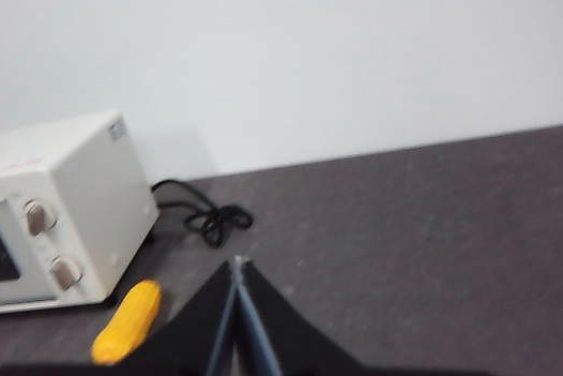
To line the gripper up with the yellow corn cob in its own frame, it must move 25 centimetres down.
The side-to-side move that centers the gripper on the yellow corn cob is 12 centimetres to the left.
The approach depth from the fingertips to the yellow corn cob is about 29 centimetres.
